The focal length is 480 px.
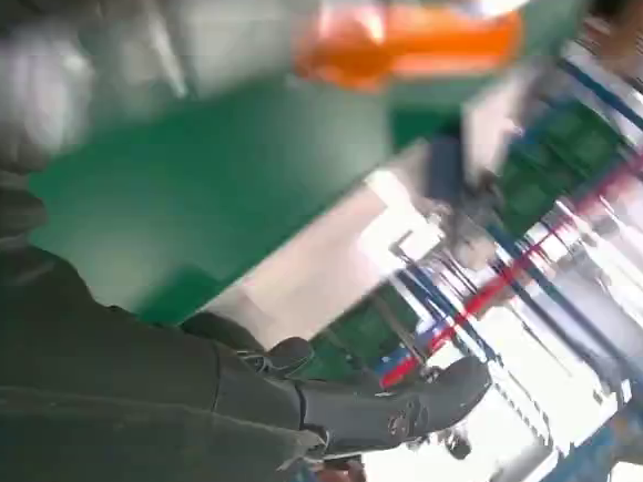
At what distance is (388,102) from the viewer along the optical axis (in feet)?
2.096

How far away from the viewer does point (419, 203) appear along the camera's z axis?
106.4 cm

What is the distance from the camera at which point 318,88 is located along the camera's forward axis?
0.531 meters

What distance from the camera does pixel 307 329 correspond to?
121.1 cm

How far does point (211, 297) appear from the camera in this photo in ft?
2.362

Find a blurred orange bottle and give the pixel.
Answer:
[409,39]

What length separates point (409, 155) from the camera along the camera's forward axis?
0.836 m
